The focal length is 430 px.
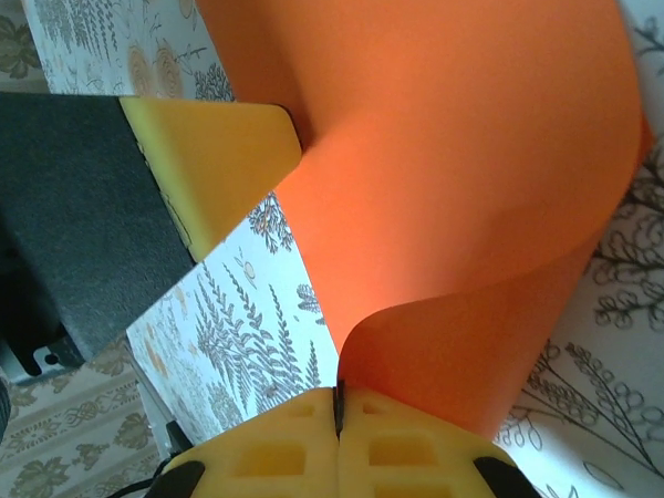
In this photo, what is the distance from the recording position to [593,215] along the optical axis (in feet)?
0.210

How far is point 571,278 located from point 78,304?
96 millimetres

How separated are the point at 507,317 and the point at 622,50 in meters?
0.042

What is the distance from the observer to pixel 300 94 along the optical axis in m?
0.113

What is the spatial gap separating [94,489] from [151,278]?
2.480 feet

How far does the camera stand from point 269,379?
199 mm

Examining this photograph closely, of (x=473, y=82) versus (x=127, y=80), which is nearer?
(x=473, y=82)

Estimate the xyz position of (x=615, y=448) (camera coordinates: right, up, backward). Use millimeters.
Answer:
(49, -35, -74)

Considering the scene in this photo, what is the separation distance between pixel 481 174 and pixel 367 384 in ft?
0.149

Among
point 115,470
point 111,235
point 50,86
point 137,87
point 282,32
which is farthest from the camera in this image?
point 115,470

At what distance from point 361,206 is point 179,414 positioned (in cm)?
40.8

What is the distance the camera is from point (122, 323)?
9.4 centimetres

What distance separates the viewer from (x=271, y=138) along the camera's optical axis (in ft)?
0.335

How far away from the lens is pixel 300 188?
12.7 centimetres

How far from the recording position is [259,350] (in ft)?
0.651

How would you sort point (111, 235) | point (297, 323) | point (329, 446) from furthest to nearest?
point (297, 323) > point (111, 235) > point (329, 446)

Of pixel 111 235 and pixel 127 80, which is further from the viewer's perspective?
pixel 127 80

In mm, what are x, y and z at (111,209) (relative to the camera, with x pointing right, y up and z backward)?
(-44, 8, -86)

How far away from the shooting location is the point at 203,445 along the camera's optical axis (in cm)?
6.8

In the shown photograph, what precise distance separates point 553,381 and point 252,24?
0.115 m

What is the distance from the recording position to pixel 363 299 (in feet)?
0.391

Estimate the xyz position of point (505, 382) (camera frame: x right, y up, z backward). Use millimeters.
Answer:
(31, -24, -78)
